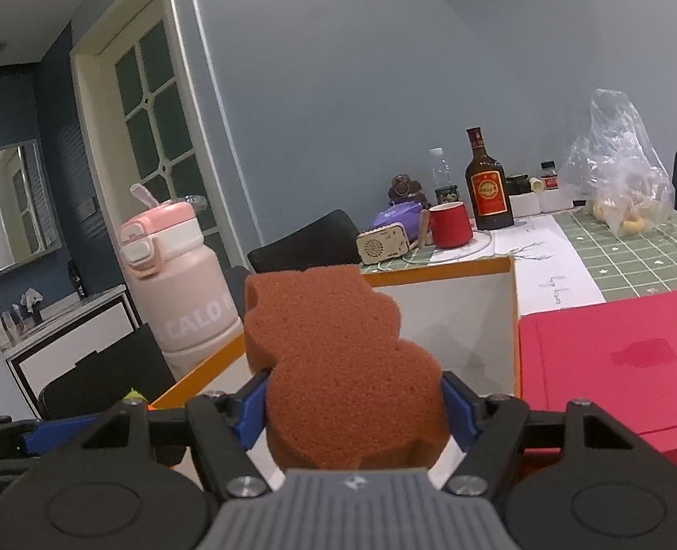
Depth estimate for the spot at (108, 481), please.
52mm
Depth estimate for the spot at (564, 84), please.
792mm
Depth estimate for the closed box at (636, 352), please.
125mm
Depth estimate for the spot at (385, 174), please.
1075mm
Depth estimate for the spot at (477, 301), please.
321mm
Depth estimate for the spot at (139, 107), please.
1486mm
